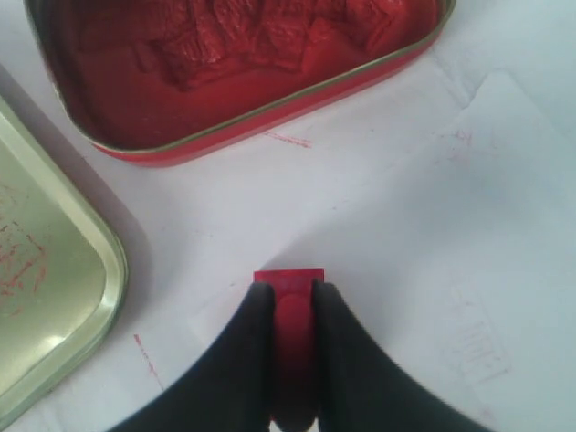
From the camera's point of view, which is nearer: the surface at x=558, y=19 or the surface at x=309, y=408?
The surface at x=309, y=408 is the nearer one.
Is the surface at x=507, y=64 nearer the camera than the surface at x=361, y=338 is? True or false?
False.
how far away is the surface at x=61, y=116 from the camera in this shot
Somewhere near 15.7 cm.
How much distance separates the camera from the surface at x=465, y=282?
About 15.7 cm.
